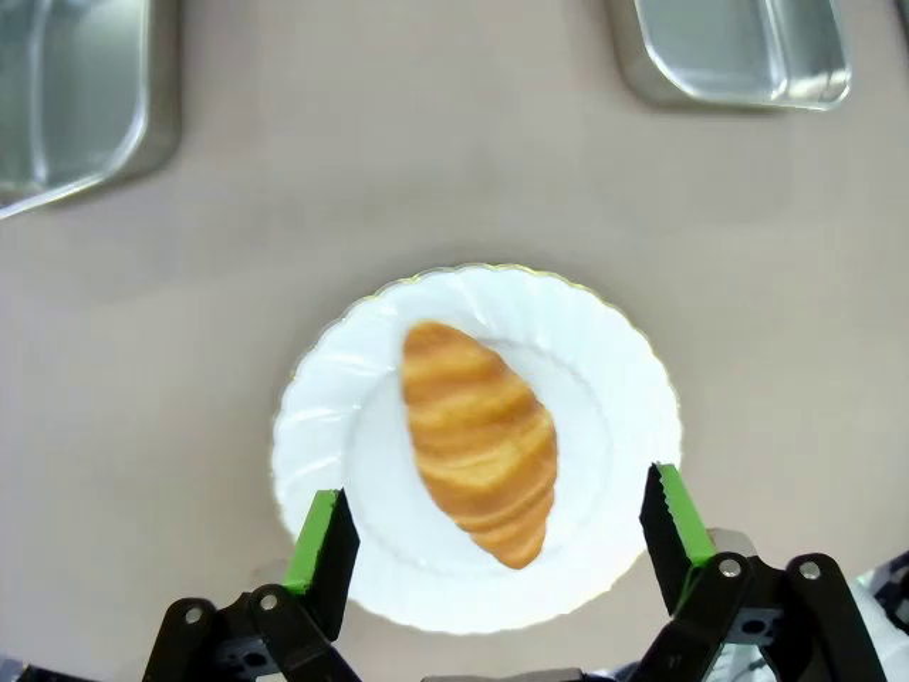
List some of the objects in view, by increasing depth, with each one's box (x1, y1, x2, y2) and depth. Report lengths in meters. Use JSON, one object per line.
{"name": "silver metal tray", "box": [0, 0, 179, 219], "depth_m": 0.214}
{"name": "golden brown croissant", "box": [402, 321, 557, 568], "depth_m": 0.226}
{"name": "silver metal tray", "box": [606, 0, 851, 109], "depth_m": 0.228}
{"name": "white scalloped plate", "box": [271, 266, 680, 634], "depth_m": 0.260}

